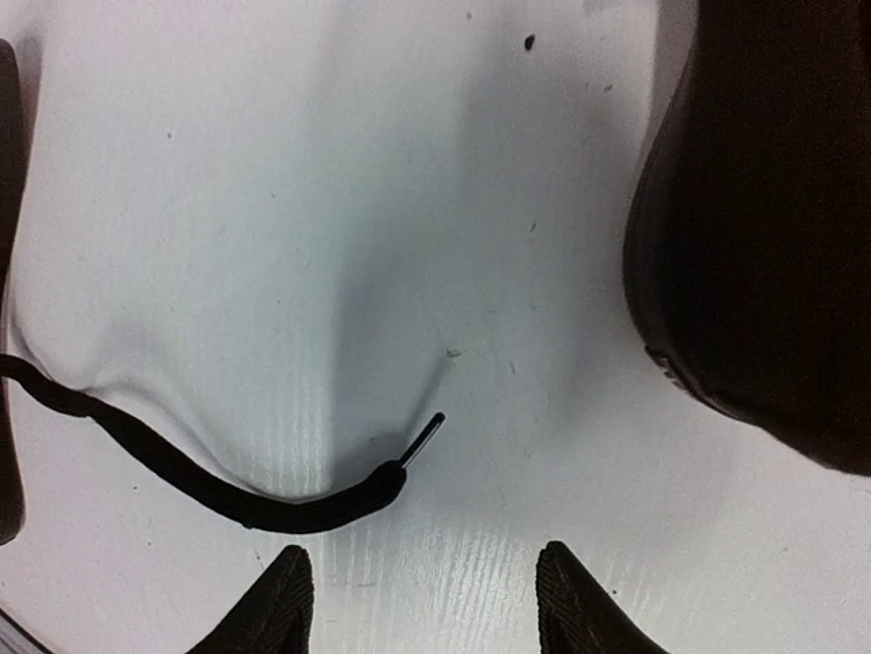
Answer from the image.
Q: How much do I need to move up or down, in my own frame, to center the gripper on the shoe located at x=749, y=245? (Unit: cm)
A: 7.1cm up
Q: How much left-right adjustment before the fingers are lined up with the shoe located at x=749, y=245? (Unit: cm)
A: 5.0cm to the right
